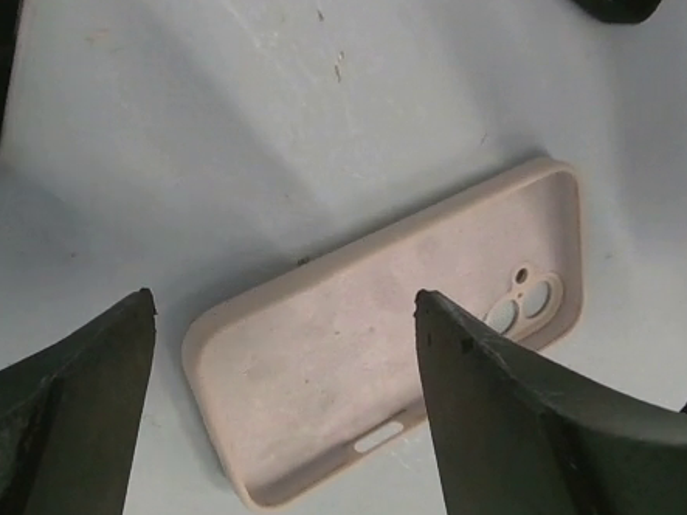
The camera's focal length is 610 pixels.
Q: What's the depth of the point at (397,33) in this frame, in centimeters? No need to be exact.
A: 18 cm
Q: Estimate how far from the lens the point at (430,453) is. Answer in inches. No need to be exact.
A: 10 in
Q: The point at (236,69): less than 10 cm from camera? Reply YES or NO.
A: NO
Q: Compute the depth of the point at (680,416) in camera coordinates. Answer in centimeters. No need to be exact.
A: 8 cm
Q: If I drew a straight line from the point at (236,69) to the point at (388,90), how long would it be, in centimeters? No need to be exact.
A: 5 cm
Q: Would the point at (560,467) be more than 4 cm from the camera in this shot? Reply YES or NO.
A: YES
